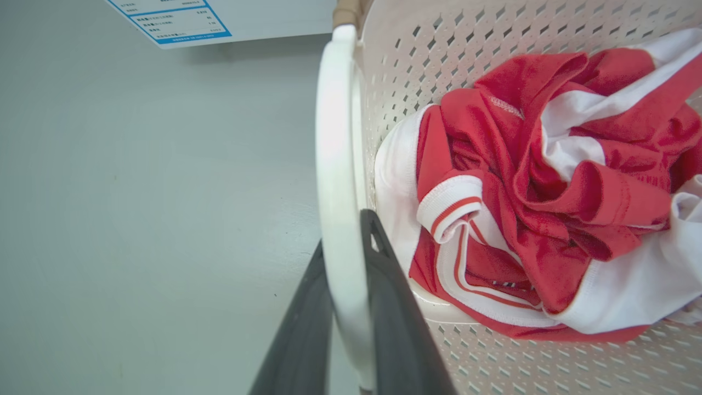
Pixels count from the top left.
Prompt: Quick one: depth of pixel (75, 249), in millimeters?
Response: Approx. 250 mm

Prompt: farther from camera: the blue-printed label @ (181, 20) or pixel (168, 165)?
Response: Pixel (168, 165)

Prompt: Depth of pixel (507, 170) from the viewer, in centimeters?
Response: Approx. 16.7 cm

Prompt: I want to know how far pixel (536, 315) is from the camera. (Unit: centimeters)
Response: Approx. 16.9 cm

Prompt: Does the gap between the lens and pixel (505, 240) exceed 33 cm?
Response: No

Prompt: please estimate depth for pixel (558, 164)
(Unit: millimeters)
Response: Approx. 156 mm

